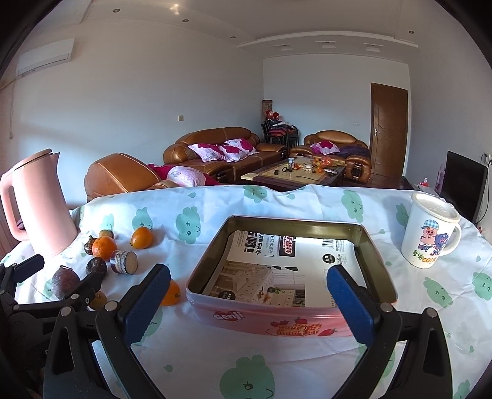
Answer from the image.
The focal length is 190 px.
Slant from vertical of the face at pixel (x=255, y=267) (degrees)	90
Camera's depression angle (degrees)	24
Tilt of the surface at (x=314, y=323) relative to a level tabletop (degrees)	86
